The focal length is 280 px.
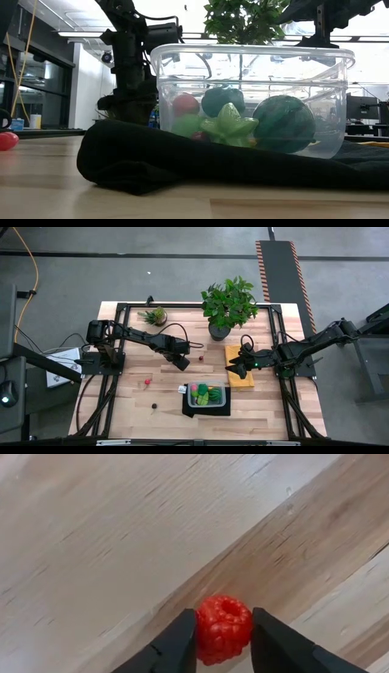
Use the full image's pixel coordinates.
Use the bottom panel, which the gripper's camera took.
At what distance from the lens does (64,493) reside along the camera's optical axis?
108 millimetres

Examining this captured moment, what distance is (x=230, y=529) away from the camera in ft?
0.378

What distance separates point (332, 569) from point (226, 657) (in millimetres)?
61

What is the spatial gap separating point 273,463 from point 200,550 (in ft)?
0.148

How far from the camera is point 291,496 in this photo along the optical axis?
11.4cm

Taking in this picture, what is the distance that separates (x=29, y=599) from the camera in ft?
0.374

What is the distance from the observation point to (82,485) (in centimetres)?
10.8

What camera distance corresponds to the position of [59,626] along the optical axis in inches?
4.61

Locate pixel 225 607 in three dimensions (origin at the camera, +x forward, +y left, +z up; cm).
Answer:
(10.5, -1.2, -1.6)

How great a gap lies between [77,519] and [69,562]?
1.8 cm

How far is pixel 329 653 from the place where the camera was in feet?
0.225

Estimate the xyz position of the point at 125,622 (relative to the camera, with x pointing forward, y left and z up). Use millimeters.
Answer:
(119, 29, -25)

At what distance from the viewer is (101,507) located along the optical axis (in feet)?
0.360

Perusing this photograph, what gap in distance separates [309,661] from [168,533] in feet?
0.233

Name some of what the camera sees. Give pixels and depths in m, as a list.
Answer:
- red raspberry (224, 624): 0.100 m
